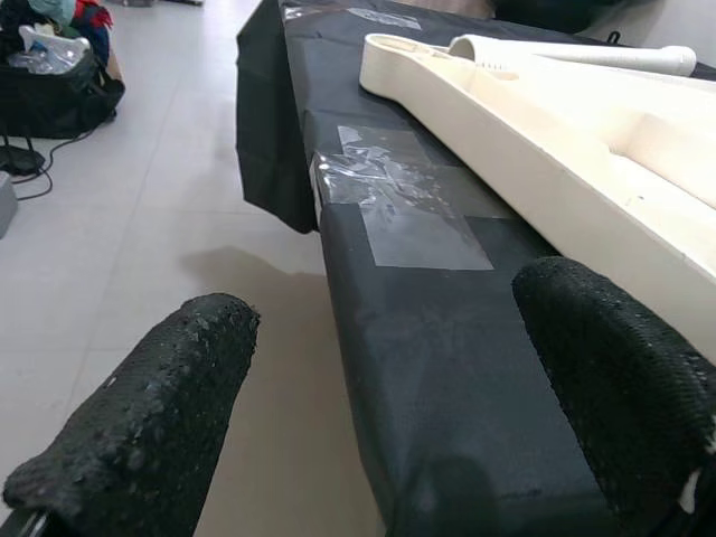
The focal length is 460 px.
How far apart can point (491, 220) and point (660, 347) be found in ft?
0.621

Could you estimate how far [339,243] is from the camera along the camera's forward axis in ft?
0.693

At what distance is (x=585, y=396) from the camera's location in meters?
0.077

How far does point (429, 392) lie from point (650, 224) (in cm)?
11.2

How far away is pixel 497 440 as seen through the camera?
0.141m

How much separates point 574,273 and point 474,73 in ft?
0.972

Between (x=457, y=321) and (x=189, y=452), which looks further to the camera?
(x=457, y=321)

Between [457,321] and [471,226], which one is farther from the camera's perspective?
[471,226]

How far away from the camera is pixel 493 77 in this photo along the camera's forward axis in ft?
1.108

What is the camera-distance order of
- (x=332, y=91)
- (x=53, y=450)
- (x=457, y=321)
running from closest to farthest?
(x=53, y=450), (x=457, y=321), (x=332, y=91)

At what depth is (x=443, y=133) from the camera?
1.000 feet

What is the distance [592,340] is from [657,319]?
10mm

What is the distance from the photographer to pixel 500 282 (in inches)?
8.21

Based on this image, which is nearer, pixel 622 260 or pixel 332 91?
pixel 622 260

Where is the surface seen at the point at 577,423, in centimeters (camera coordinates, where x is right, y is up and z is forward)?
(3.8, -2.7, 8.0)

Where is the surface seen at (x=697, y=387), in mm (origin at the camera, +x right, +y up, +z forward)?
(44, -16, 59)

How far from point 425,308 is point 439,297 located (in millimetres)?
10

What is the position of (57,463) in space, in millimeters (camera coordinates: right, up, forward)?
(-36, -23, 53)

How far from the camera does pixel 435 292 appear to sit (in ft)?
0.631

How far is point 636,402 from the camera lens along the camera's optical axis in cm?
6.5

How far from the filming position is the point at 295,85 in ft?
1.257

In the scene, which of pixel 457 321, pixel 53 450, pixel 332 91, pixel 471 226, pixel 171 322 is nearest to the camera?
pixel 53 450

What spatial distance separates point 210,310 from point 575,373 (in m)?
0.068
